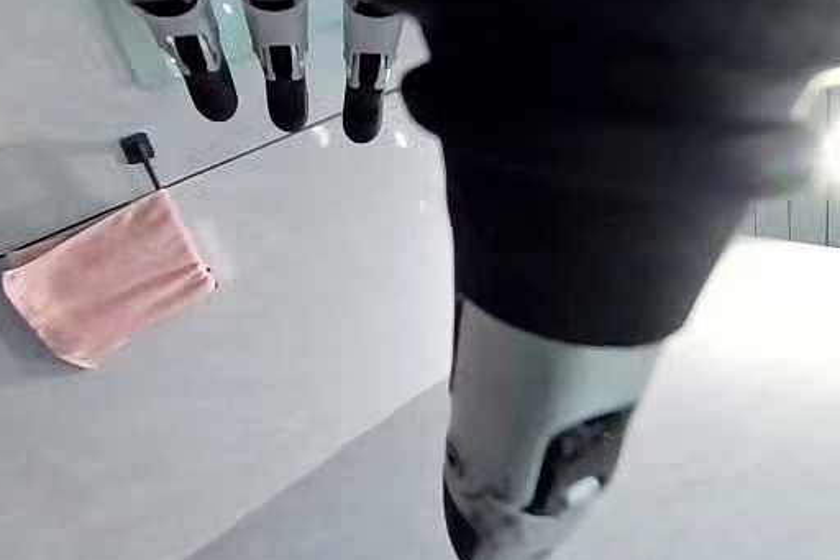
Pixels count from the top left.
What's the cloth at (146, 250)'s width?
[A] 17.7 cm [B] 8.7 cm
-> [A]
depth of the cloth at (146, 250)
[A] 110.7 cm [B] 77.0 cm
-> [B]
